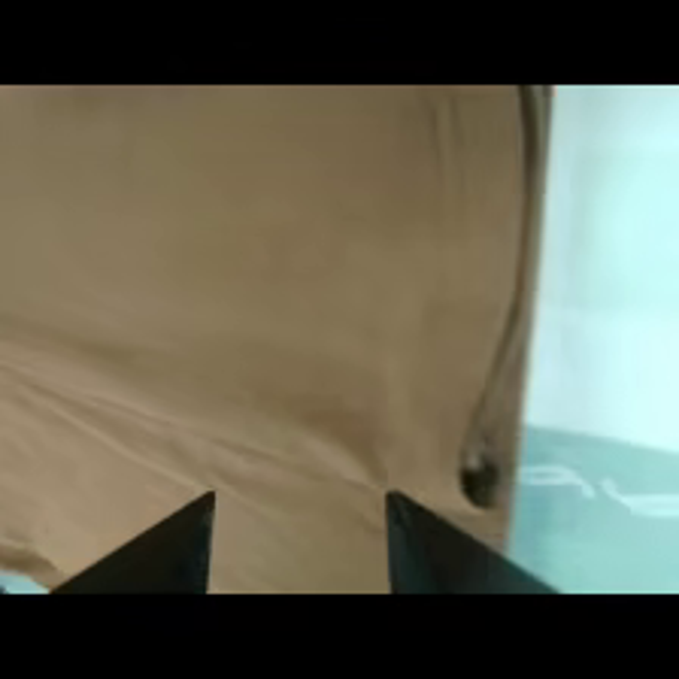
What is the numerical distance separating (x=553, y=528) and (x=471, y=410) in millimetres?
53

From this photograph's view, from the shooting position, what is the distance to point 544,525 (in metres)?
0.237

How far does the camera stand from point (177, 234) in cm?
24.7

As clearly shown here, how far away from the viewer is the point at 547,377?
203mm

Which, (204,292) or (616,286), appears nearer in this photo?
(616,286)

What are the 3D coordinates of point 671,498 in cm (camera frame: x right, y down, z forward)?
(11.0, 3.6, 20.4)

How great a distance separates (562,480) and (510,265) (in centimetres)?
7.6

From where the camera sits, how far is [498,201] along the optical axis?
0.589ft

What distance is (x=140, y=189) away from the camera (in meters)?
0.243

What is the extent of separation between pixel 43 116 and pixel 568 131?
0.178m

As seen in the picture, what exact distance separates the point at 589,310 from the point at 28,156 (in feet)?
0.676

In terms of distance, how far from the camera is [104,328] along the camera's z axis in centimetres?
30.0

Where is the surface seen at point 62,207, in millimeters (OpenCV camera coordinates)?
(-91, -66, 271)

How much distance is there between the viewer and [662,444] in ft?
0.642

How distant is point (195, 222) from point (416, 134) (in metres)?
0.089

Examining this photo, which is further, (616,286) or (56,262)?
(56,262)

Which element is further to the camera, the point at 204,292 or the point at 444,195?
the point at 204,292

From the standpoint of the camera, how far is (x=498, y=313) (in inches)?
7.83

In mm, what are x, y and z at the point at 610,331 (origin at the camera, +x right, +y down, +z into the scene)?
(84, -12, 185)

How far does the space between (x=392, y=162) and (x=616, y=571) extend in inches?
6.03

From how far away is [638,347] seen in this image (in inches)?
7.23
